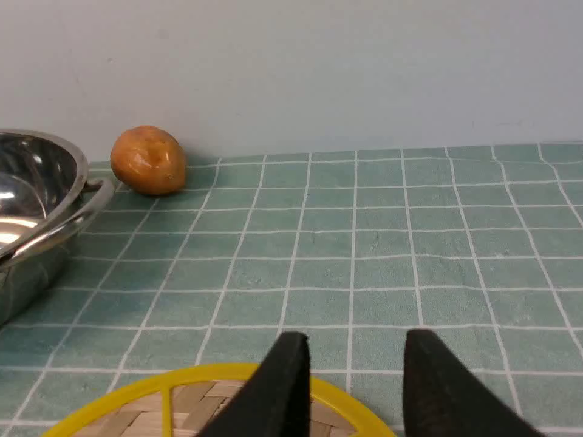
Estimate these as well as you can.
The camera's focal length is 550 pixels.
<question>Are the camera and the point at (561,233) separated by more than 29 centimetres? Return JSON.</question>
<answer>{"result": true}</answer>
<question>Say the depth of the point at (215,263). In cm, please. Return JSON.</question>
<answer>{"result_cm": 44.0}</answer>
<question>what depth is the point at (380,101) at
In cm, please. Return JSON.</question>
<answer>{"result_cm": 54.9}</answer>
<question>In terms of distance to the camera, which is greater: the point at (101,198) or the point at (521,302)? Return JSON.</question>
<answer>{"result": "point at (101,198)"}</answer>
